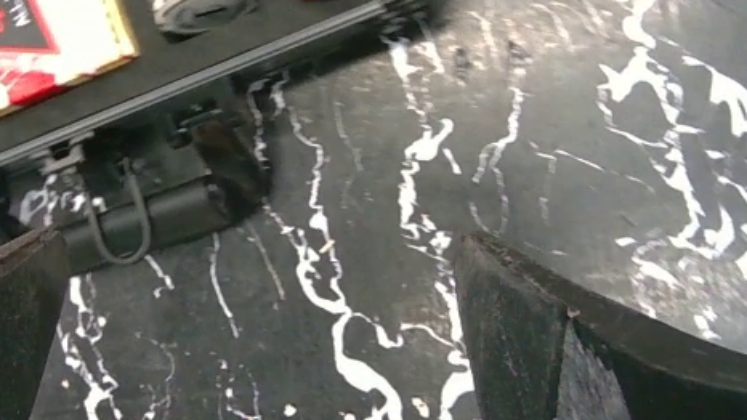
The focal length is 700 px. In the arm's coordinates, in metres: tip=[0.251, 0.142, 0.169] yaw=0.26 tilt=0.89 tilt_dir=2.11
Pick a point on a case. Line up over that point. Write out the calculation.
Case: pixel (162, 95)
Going straight down, the gripper lands at: (389, 194)
Gap right in the picture ≈ -0.078 m
Gap up in the picture ≈ 0.041 m
Picture right, in the arm's axes = (cos(yaw), sin(yaw)) = (cos(0.26), sin(0.26)) = (0.966, 0.257)
Picture up, in the arm's axes = (-sin(yaw), cos(yaw)) = (-0.257, 0.966)
Move = gap right × picture right + gap up × picture up = -0.078 × (0.966, 0.257) + 0.041 × (-0.257, 0.966) = (-0.086, 0.020) m
Target = tip + move = (0.251, 0.142) + (-0.086, 0.020) = (0.165, 0.162) m
Length of the move = √((-0.086)² + 0.020²) = 0.088 m
Lined up before the move (within 0.02 m)? 0.088 ≥ 0.02, so no
